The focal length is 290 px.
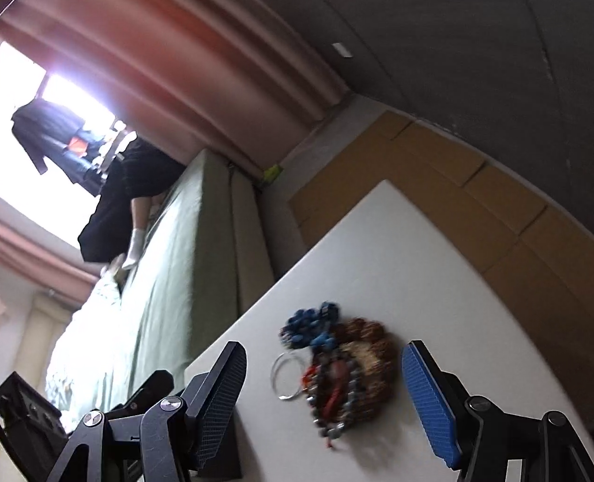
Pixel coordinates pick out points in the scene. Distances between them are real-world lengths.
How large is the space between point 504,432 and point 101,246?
2.202 m

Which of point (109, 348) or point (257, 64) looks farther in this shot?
point (257, 64)

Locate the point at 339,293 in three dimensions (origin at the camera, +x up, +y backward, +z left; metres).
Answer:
(-0.052, -0.283, -0.042)

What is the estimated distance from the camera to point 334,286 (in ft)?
0.959

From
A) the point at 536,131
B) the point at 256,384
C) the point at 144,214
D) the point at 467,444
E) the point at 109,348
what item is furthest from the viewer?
the point at 144,214

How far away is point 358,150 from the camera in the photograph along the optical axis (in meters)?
1.217

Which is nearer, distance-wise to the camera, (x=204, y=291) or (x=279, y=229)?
(x=204, y=291)

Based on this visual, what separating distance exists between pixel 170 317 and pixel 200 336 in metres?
0.129

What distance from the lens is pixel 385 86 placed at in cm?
104.4

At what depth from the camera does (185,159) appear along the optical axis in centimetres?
154.4

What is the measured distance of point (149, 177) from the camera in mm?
1485

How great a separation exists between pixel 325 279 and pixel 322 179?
1047 millimetres

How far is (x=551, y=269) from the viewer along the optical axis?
1.476 feet

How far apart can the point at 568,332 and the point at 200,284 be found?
0.840m

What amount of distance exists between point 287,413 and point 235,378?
19.5 centimetres

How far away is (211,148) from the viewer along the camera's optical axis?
60.34 inches

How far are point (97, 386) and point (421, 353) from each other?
4.124ft

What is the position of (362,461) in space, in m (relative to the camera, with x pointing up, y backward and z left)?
(-0.168, -0.171, -0.047)

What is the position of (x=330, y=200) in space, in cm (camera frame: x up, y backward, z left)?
(16.9, -118.2, -13.5)

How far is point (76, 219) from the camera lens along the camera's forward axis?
6.023 ft

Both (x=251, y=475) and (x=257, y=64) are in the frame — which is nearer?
(x=251, y=475)

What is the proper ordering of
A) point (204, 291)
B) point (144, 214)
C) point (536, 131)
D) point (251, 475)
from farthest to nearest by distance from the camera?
point (144, 214)
point (204, 291)
point (536, 131)
point (251, 475)

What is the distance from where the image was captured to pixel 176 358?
0.495m
